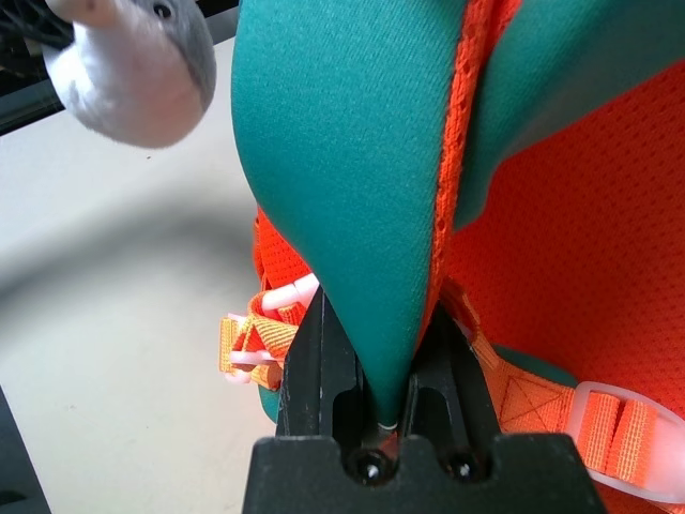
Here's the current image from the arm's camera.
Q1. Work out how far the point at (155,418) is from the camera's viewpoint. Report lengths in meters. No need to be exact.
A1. around 0.27 m

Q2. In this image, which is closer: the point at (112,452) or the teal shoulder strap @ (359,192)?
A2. the teal shoulder strap @ (359,192)

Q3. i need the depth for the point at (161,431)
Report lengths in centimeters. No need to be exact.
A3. around 26 cm

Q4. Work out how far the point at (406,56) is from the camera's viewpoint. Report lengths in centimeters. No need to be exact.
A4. around 7 cm

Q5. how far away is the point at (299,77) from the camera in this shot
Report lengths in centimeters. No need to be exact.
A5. around 8 cm

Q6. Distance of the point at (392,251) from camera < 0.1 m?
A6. yep

